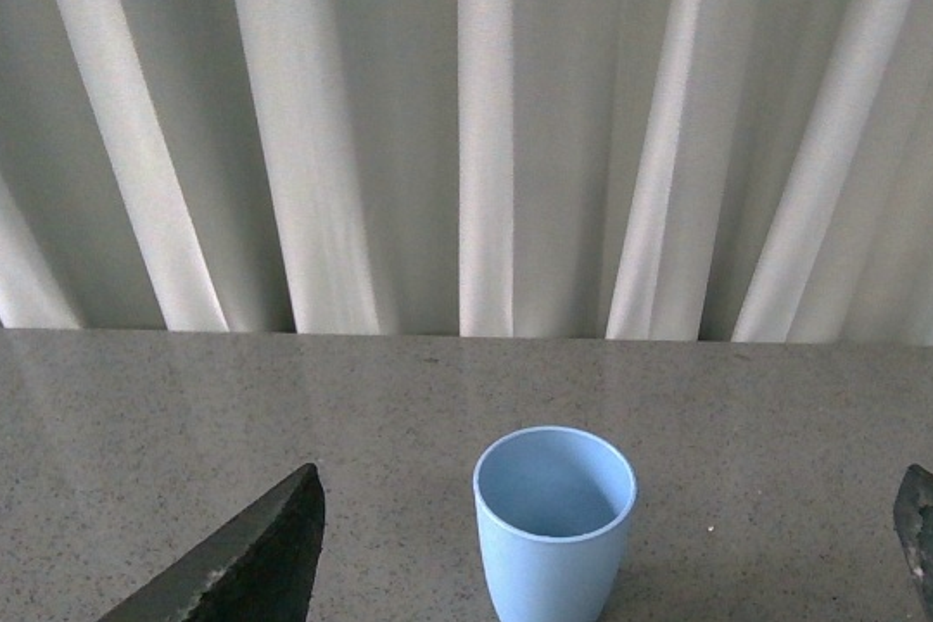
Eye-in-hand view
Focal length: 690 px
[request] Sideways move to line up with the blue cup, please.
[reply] left: 0.1 cm
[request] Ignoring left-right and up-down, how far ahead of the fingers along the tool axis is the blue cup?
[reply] ~21.8 cm
